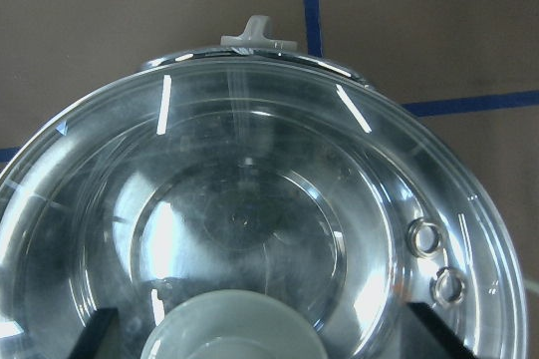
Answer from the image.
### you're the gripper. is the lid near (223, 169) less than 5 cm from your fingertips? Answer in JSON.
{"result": false}

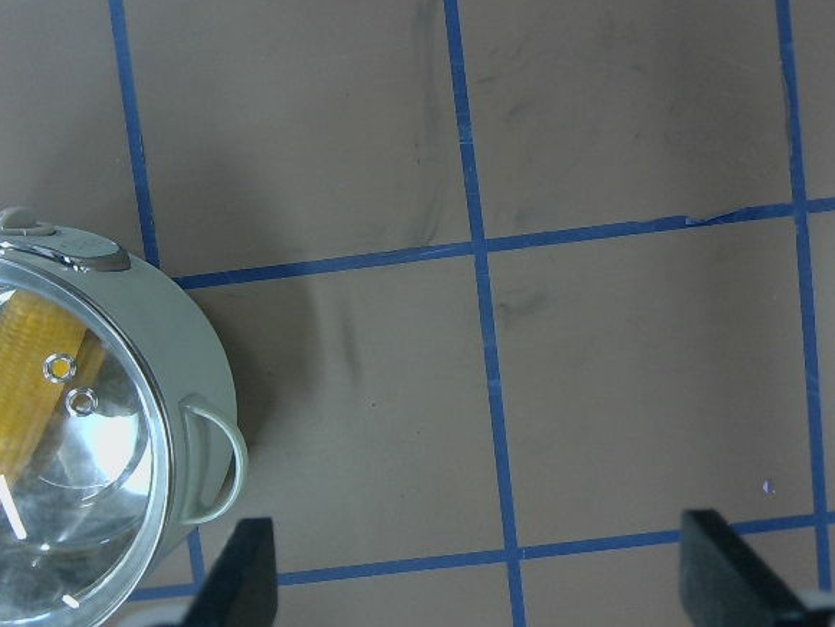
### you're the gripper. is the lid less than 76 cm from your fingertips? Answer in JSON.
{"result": true}

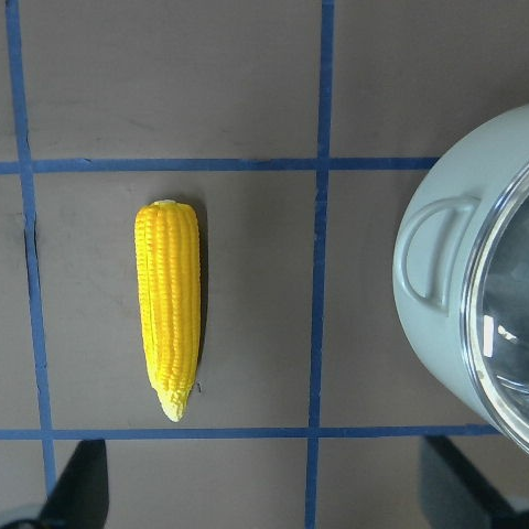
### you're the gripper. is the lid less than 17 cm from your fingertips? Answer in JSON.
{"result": false}

